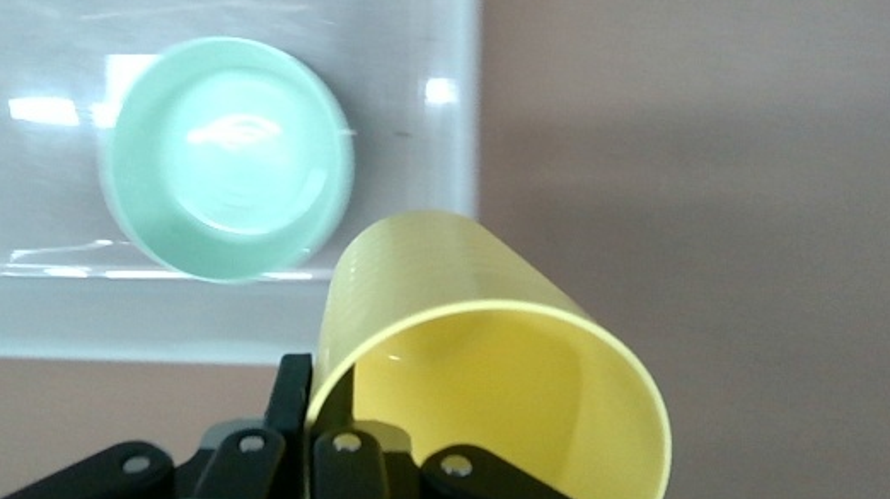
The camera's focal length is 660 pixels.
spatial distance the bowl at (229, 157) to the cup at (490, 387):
20.8 cm.
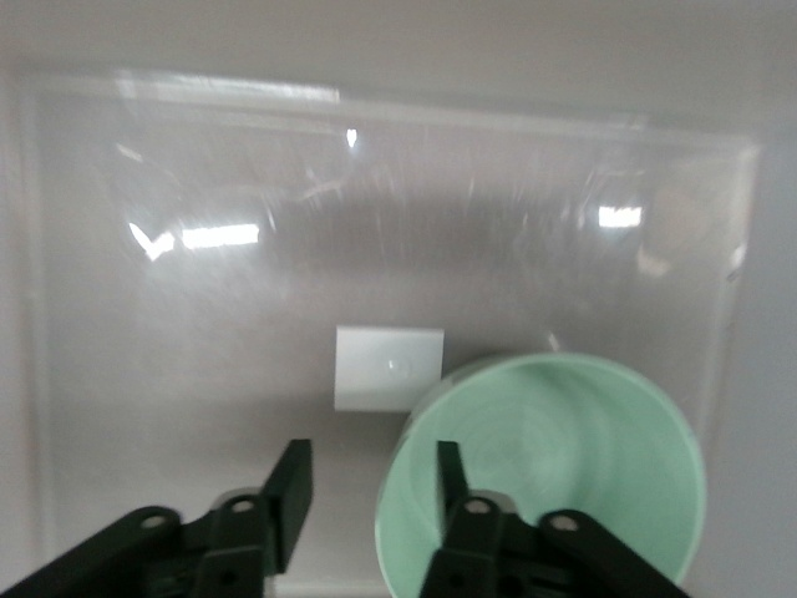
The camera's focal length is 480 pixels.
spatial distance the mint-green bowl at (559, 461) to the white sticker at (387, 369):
9.2 cm.
